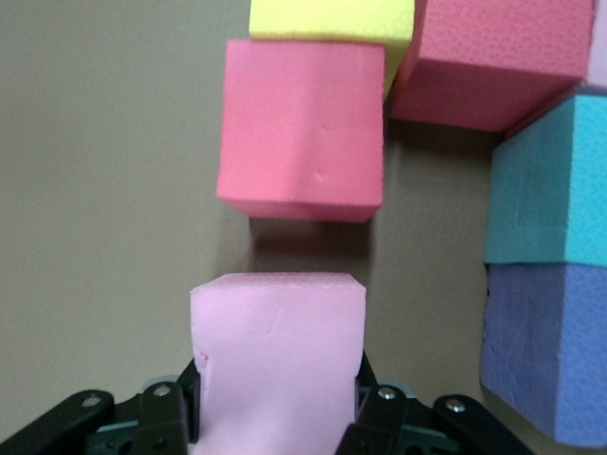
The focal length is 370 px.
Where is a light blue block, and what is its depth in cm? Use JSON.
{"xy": [548, 171], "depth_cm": 14.0}
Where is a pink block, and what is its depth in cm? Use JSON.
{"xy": [302, 137], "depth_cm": 13.0}
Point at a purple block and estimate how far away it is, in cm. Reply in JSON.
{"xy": [544, 348], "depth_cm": 13.2}
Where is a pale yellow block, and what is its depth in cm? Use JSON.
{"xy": [357, 21], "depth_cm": 12.8}
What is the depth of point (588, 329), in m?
0.12
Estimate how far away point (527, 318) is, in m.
0.14
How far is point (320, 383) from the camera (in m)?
0.12
